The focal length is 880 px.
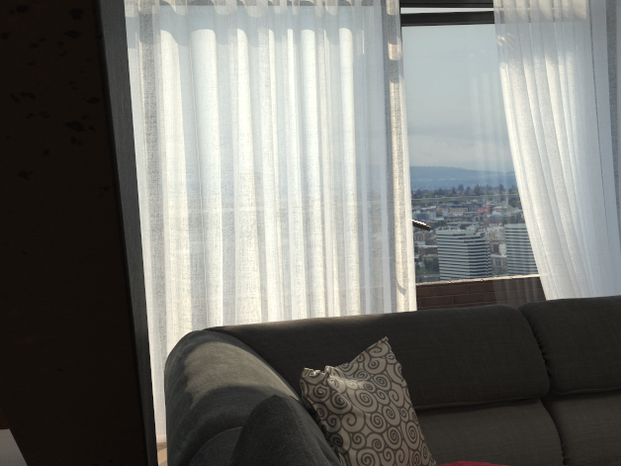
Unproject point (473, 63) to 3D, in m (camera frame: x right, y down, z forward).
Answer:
(0.86, -0.89, 4.55)

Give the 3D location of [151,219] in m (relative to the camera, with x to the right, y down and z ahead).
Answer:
(-0.70, -0.06, 3.92)

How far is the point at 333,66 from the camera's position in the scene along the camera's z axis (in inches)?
157

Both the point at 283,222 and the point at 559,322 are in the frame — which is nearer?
the point at 559,322

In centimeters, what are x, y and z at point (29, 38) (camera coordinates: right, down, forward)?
(-11, -7, 33)

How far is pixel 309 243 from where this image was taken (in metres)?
4.13

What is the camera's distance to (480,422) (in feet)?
8.05

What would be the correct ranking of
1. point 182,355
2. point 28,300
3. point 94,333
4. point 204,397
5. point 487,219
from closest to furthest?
point 28,300 < point 94,333 < point 204,397 < point 182,355 < point 487,219

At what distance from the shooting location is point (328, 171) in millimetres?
4001

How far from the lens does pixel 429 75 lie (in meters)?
4.56

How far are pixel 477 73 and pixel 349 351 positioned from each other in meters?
2.51

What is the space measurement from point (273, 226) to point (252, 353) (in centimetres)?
168

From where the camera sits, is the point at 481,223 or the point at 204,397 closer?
the point at 204,397

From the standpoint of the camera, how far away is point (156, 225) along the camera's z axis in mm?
3924

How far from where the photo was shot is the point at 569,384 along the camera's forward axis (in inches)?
98.3

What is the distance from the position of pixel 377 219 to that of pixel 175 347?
68.9 inches

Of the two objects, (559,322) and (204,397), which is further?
(559,322)

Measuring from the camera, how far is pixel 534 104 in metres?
4.11

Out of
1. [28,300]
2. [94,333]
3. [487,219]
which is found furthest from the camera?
[487,219]

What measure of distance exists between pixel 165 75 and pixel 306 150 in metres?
0.73

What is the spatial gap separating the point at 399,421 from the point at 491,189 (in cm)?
260

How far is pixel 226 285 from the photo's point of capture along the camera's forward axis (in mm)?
3974

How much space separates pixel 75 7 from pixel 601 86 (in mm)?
4216
